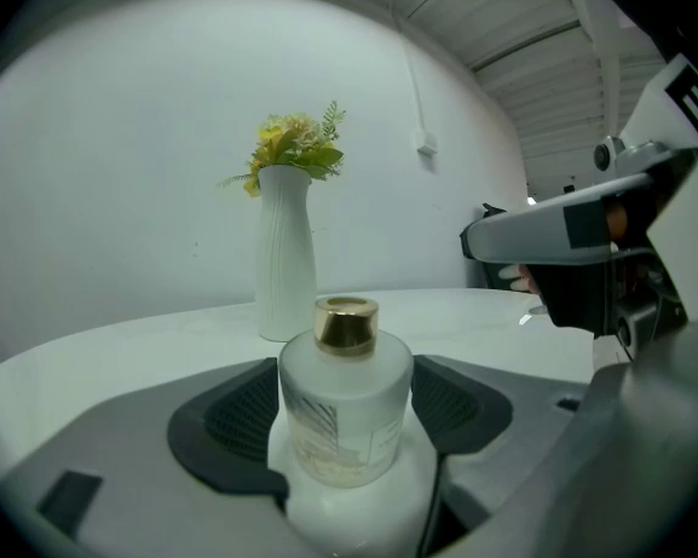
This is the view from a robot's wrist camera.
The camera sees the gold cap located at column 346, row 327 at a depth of 72 mm.
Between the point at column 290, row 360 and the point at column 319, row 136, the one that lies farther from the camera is the point at column 319, row 136.
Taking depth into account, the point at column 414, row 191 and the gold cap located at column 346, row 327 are 725 mm apart.
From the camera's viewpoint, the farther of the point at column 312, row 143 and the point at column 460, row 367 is the point at column 312, row 143.
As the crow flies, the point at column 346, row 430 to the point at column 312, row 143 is 275 mm.
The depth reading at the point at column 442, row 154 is 725 mm.
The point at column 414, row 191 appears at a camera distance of 646 mm.
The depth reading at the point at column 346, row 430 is 66 mm.
